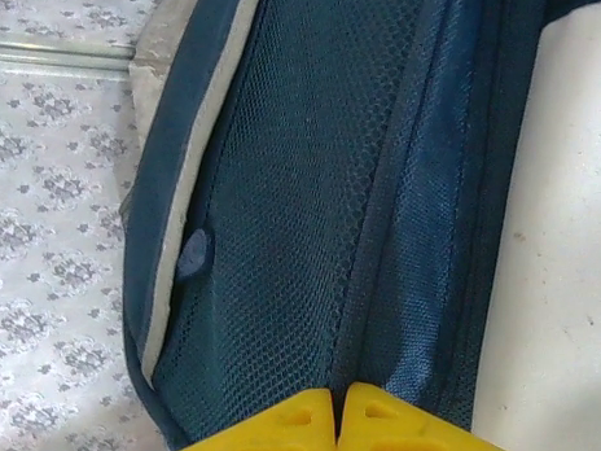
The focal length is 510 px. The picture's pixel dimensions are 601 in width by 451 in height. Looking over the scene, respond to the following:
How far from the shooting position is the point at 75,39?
27.87 inches

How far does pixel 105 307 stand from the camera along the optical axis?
698 mm

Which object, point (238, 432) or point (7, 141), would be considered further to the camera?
point (7, 141)

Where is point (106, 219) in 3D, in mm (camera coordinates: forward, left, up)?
(721, 269, 8)

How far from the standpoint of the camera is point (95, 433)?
2.175ft

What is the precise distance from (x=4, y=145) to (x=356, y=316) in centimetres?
70.6

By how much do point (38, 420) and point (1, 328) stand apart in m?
0.121

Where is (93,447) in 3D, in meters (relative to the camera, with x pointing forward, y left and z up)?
(0.659, 0.264, -0.285)

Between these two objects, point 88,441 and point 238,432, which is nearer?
point 238,432

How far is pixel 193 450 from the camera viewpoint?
0.232 feet

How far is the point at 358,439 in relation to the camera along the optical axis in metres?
0.071

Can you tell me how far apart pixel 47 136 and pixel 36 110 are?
3.7cm

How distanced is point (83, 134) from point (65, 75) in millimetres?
85

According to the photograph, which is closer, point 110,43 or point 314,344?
point 314,344

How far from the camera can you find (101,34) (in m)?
0.707

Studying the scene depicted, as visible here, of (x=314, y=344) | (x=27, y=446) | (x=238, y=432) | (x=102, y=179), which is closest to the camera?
(x=238, y=432)

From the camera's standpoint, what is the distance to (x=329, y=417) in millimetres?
79

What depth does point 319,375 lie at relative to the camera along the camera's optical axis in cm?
9.5

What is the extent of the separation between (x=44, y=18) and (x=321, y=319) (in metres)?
0.699

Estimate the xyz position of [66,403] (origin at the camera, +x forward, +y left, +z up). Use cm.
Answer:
(65.3, 29.4, -22.5)

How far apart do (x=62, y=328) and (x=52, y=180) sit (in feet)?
0.642

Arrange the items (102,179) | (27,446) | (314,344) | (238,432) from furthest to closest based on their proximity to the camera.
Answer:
(102,179) → (27,446) → (314,344) → (238,432)

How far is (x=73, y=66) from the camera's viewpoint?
2.374 ft
